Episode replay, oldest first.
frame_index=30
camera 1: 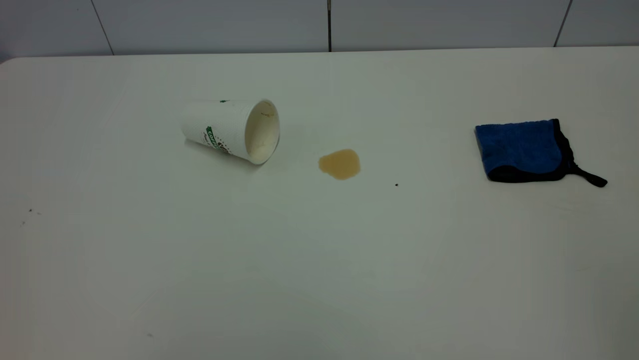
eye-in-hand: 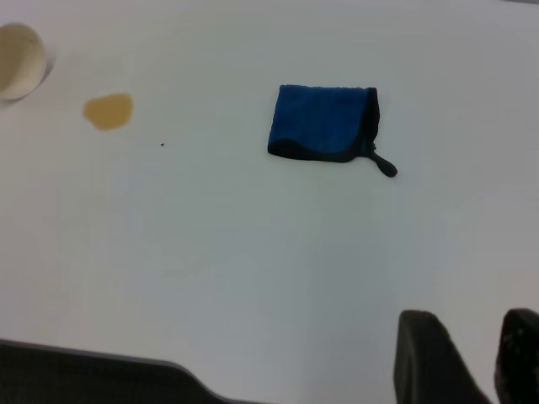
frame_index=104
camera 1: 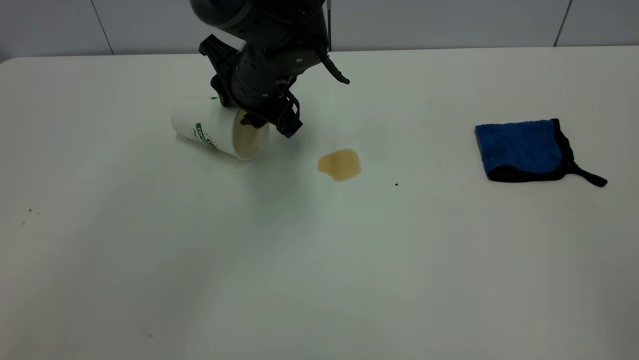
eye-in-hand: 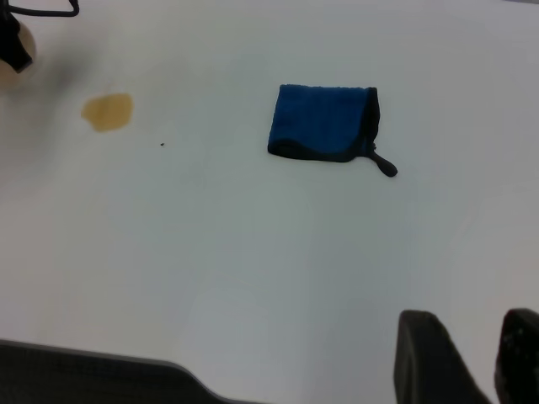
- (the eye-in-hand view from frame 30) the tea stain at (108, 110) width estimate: 0.06 meters
